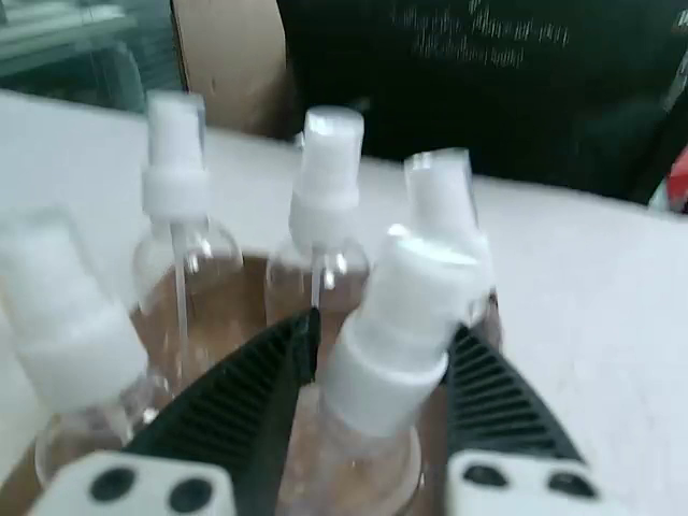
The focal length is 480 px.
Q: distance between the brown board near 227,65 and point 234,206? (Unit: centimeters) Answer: 92.5 centimetres
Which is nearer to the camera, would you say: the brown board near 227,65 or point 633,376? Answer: point 633,376
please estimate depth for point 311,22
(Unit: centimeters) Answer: 50.7 centimetres
